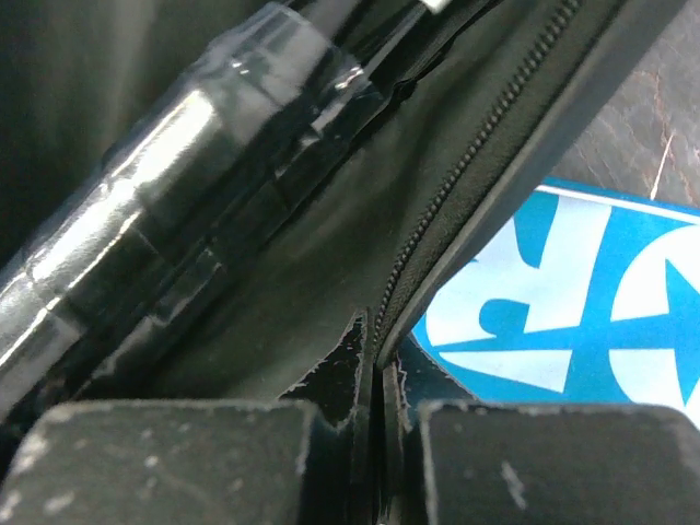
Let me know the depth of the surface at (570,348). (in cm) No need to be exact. 24 centimeters
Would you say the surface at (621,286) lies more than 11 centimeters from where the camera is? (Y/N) Y
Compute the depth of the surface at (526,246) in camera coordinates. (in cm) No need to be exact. 24 centimeters
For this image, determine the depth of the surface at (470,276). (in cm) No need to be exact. 24 centimeters
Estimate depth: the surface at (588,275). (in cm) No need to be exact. 24 centimeters
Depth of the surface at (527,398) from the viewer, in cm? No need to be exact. 24 centimeters
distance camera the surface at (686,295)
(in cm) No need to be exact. 23 centimeters
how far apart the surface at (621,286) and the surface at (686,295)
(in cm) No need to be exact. 3 centimeters
